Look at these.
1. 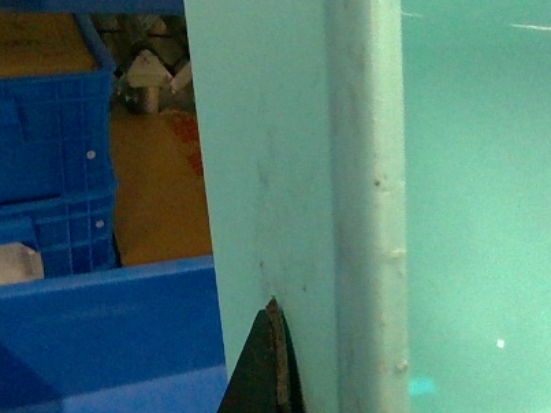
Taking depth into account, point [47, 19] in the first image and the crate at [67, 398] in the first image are 46.8 cm apart.
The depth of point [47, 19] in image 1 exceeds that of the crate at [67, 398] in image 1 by 12.6 cm.
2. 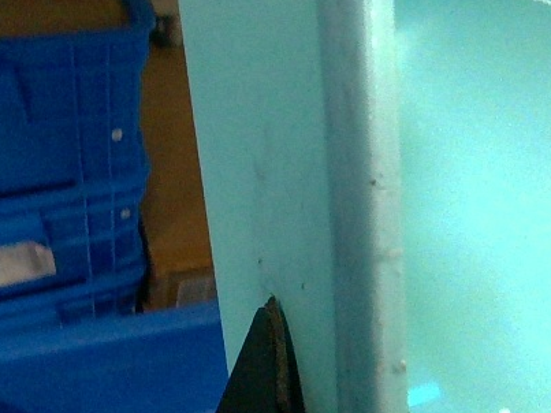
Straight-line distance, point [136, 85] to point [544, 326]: 36.0 cm.
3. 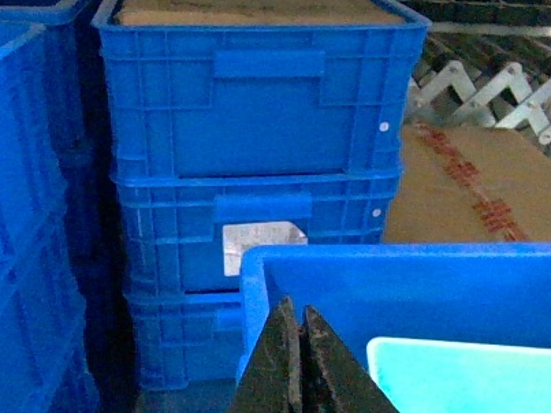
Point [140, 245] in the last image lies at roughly 60.2 cm from the camera.
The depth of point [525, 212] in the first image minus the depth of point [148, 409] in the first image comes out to -39.5 cm.
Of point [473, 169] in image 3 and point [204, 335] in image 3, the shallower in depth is point [204, 335] in image 3.
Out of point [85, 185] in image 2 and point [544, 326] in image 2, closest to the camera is point [544, 326] in image 2.
